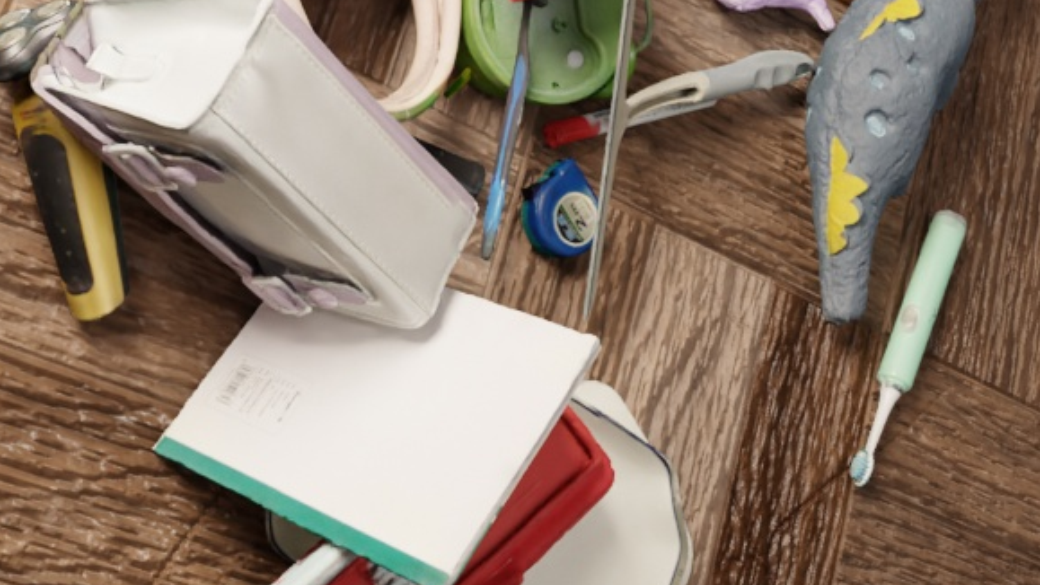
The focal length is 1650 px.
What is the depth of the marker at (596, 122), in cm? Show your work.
Edge pixels: (545, 145), (712, 101)
Physical size parallel to the image plane ≈ 11.5 cm
Size in pixels = √((712 − 545)² + (145 − 101)²) = 173 px
Depth = focal length × physical size ÷ size in pixels = 1650 × 11.5 ÷ 173 = 109.7 cm
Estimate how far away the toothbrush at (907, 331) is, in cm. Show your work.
Edge pixels: (954, 211), (856, 485)
Physical size parallel to the image plane ≈ 21.3 cm
Size in pixels = √((954 − 856)² + (485 − 211)²) = 291 px
Depth = focal length × physical size ÷ size in pixels = 1650 × 21.3 ÷ 291 = 120.8 cm
